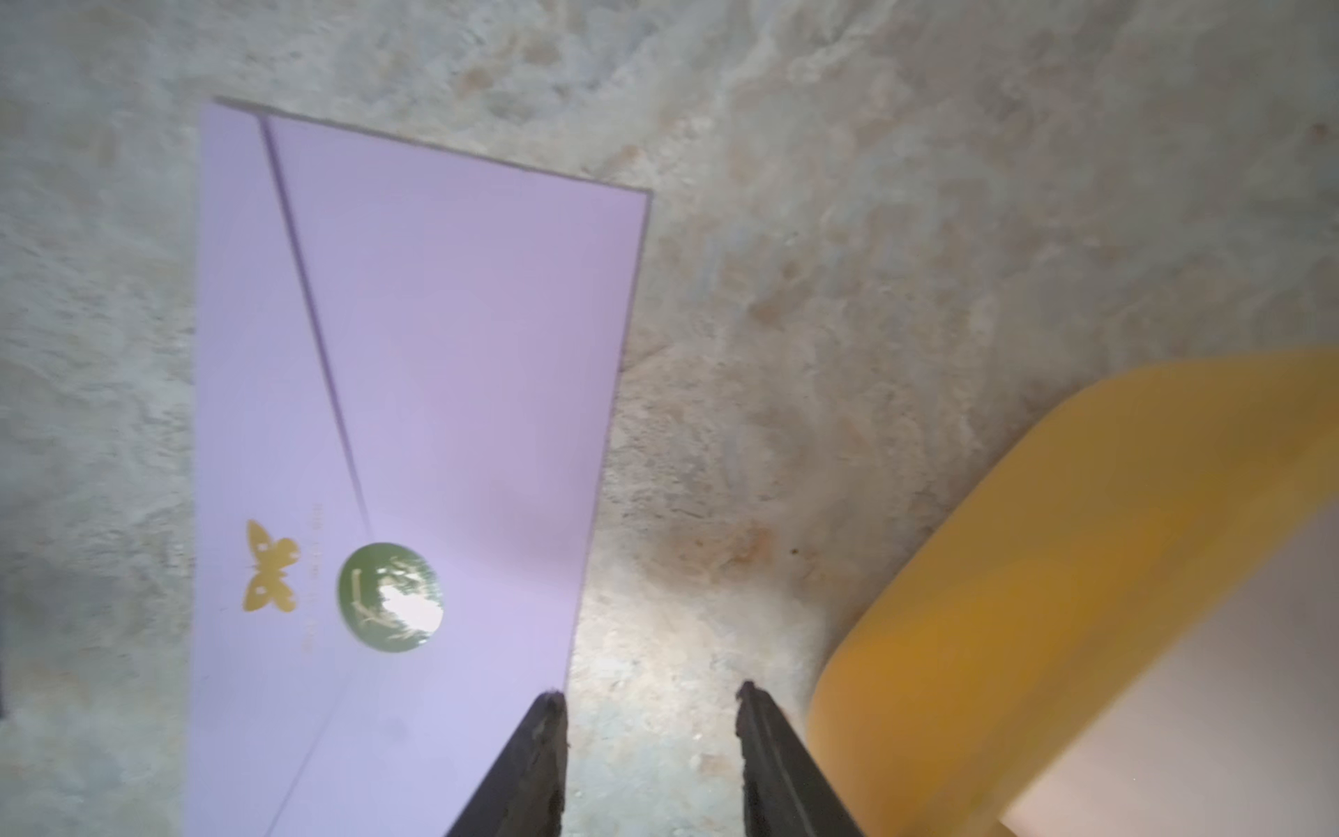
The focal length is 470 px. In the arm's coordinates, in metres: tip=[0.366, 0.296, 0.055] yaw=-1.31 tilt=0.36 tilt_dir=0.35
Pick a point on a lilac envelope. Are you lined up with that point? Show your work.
Lilac envelope: pixel (415, 283)
Where the gripper would land: (657, 619)
Error right in the picture ≈ -0.064 m
Error up in the picture ≈ 0.086 m
Picture right, in the arm's axes = (cos(yaw), sin(yaw)) = (cos(-1.31), sin(-1.31)) = (0.258, -0.966)
Picture up, in the arm's axes = (-sin(yaw), cos(yaw)) = (0.966, 0.258)
Move = error right * picture right + error up * picture up = -0.064 * (0.258, -0.966) + 0.086 * (0.966, 0.258) = (0.067, 0.084) m
Goal = tip + move = (0.366, 0.296) + (0.067, 0.084) = (0.433, 0.380) m
Length of the move = sqrt(0.067^2 + 0.084^2) = 0.107 m
Lined up (within 0.02 m)? 0.107 >= 0.02, so no
